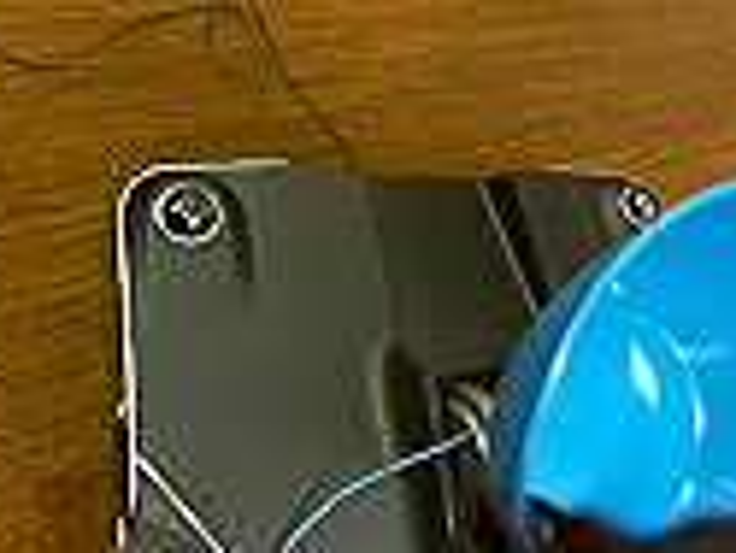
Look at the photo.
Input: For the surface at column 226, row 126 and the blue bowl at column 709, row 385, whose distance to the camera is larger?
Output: surface at column 226, row 126
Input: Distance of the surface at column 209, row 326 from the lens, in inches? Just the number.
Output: 18.0
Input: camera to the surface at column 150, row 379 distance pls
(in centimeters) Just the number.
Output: 43.1
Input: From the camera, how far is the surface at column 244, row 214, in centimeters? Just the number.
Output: 50.3
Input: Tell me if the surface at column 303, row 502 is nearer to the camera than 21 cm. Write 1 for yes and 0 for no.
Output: 0
